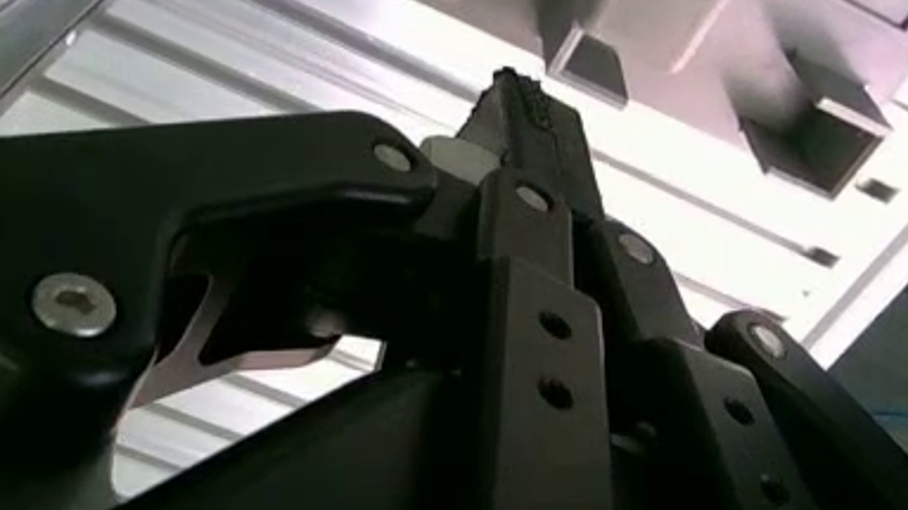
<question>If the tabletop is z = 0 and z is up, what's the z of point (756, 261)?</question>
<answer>0.0 centimetres</answer>
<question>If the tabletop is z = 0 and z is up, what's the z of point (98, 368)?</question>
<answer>29.3 centimetres</answer>
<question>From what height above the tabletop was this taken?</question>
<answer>34.5 centimetres</answer>
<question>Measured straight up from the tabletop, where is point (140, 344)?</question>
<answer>29.0 centimetres</answer>
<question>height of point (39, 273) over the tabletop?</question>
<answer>28.6 centimetres</answer>
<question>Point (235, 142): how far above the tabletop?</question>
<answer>25.5 centimetres</answer>
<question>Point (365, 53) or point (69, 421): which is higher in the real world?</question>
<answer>point (69, 421)</answer>
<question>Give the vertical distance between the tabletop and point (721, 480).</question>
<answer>28.8 centimetres</answer>
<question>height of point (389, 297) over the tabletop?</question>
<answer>25.7 centimetres</answer>
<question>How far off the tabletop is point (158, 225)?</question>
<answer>27.5 centimetres</answer>
